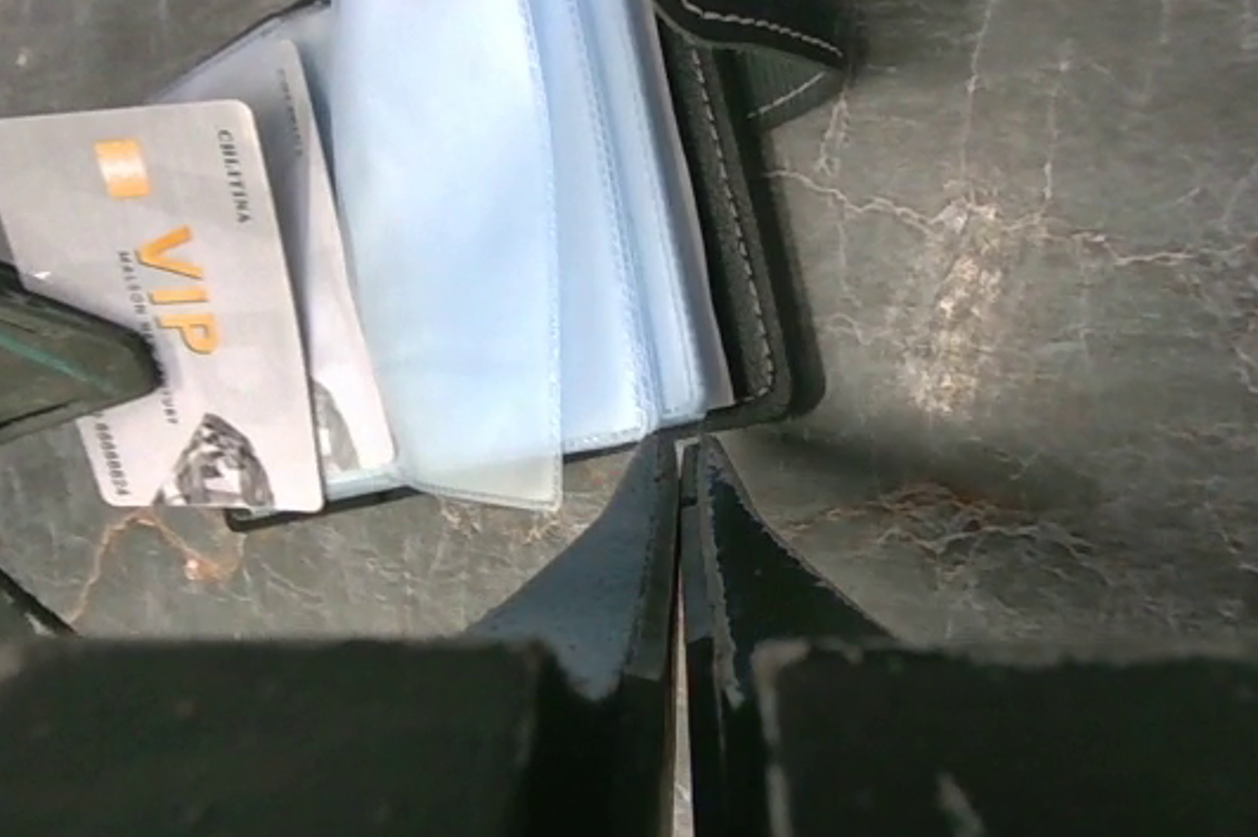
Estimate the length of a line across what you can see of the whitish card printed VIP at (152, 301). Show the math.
Physical span ≈ 8.4 cm
Endpoints: (111, 112), (198, 505)
Span in the image = √((198 - 111)² + (505 - 112)²) = 403 px
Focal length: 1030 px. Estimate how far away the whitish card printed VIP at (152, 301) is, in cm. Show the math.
Distance from the camera = focal length × physical span / span in the image = 1030 × 8.4 / 403 = 21.5 cm
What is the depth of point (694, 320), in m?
0.147
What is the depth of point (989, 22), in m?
0.132
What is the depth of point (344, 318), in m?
0.199
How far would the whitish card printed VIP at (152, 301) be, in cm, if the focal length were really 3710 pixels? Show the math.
Distance from the camera = focal length × physical span / span in the image = 3710 × 8.4 / 403 = 77.3 cm
